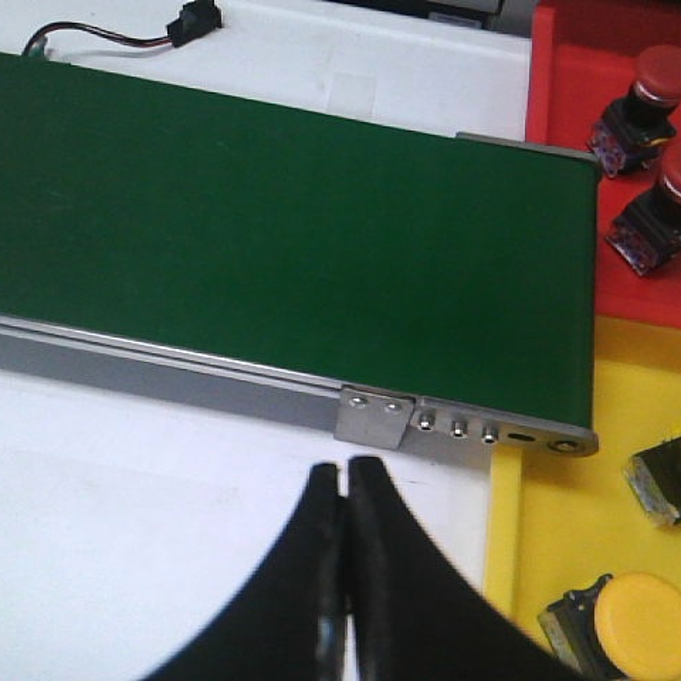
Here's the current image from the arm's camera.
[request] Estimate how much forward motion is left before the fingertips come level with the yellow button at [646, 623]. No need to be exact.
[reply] It's 10 cm.
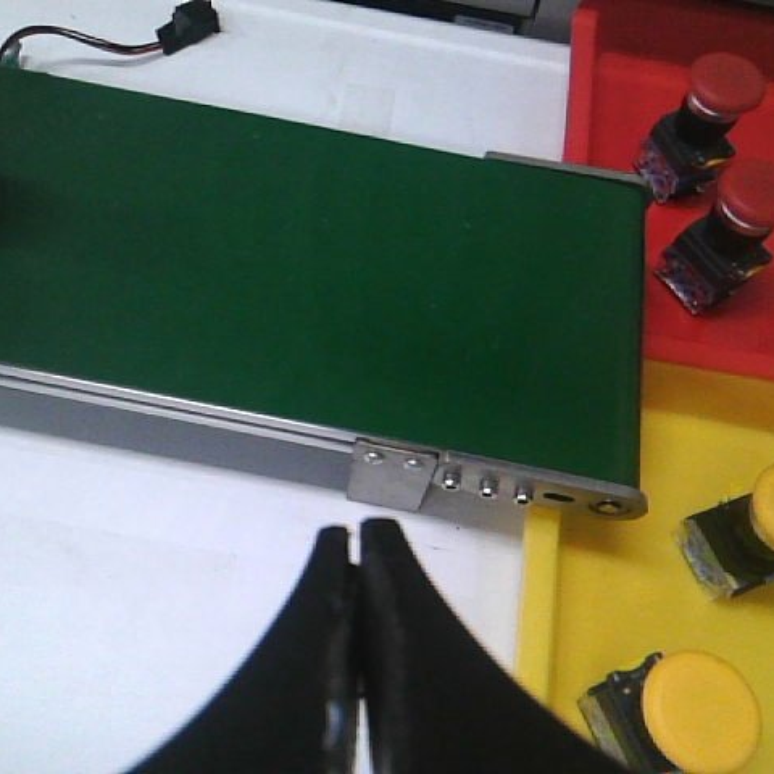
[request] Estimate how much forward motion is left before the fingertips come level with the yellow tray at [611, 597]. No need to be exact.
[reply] It's 19 cm.
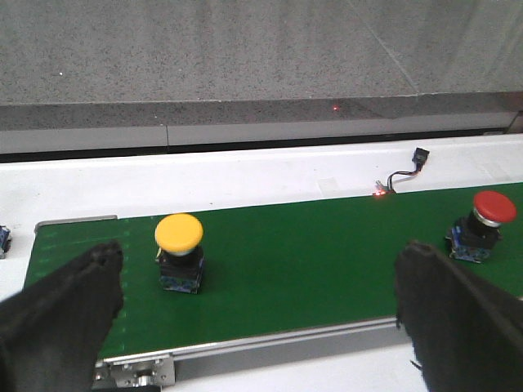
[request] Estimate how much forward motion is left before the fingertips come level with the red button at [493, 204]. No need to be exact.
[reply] It's 26 cm.
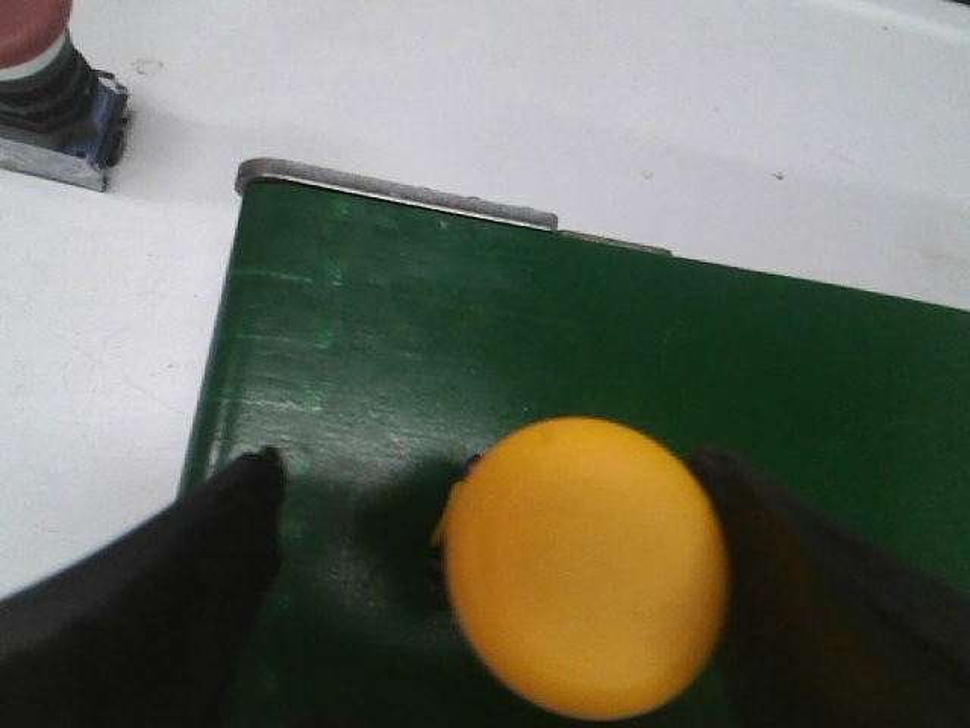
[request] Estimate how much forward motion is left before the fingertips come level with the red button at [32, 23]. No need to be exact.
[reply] It's 10 cm.
